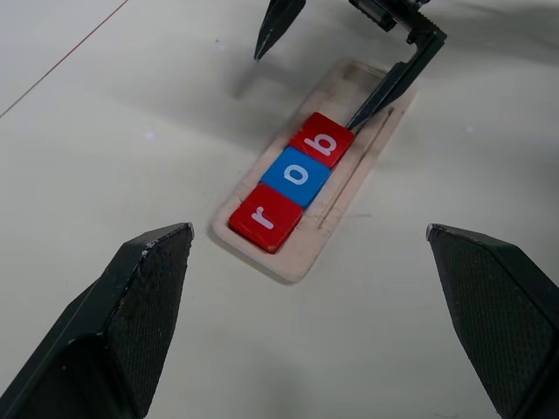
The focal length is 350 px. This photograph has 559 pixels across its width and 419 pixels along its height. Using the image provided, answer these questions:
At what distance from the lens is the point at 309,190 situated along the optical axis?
0.636 ft

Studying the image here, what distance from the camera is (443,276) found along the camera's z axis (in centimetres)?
9.4

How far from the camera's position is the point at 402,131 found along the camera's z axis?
0.220 meters

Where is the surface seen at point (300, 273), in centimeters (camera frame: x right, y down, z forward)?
(1.1, 3.3, 17.7)

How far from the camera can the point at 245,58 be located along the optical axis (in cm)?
24.2

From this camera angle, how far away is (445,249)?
0.093 m

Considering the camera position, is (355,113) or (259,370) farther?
(355,113)

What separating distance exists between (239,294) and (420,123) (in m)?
0.157

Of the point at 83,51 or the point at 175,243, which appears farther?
the point at 83,51

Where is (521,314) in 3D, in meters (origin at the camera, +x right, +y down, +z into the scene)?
(0.045, 0.020, 0.064)

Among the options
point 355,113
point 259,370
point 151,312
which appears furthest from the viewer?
point 355,113

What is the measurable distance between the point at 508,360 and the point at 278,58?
0.745 feet

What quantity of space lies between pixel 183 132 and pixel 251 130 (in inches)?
1.66

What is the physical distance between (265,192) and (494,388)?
14.0cm

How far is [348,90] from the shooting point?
0.761ft

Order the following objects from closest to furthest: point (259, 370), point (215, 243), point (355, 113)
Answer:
point (259, 370), point (215, 243), point (355, 113)

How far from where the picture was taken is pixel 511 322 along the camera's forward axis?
6.7 cm

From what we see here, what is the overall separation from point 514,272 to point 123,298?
0.075 meters

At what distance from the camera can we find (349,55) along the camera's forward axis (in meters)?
0.246

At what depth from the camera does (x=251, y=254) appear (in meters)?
0.181

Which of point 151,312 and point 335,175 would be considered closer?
point 151,312

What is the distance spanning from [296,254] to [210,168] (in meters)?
0.072

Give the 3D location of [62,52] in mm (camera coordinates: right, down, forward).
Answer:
(-153, -111, 240)
